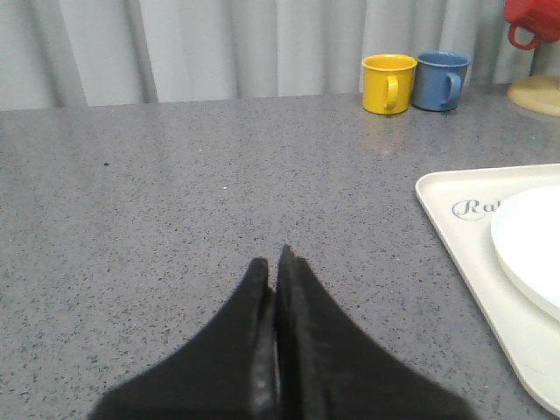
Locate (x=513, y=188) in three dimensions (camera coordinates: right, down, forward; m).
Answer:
(0.236, -0.002, 0.440)

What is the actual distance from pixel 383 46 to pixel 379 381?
680 mm

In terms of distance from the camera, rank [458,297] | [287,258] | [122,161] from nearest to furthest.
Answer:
[287,258] → [458,297] → [122,161]

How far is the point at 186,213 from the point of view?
16.97 inches

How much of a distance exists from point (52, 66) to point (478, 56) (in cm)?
69.0

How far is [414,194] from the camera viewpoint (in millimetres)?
443

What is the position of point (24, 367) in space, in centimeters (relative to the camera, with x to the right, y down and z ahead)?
(-17.1, 11.8, 28.8)

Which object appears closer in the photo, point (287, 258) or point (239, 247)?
point (287, 258)

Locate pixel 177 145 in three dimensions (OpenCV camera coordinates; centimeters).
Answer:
(-13.7, -5.9, 56.8)

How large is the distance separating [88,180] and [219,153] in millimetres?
154

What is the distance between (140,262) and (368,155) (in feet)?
0.959

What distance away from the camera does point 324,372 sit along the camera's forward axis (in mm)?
66

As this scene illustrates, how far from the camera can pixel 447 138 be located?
552 mm

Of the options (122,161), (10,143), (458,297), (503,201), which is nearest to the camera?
(458,297)

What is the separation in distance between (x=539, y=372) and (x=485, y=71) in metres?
0.586

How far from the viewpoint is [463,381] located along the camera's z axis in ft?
0.870

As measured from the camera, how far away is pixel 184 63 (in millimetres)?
679

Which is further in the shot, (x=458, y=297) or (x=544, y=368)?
(x=458, y=297)

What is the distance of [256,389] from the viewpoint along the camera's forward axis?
6.4cm

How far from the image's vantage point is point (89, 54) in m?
0.663

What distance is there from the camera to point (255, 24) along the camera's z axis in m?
0.667

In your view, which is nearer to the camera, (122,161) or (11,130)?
(122,161)

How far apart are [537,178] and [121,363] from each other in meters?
0.430
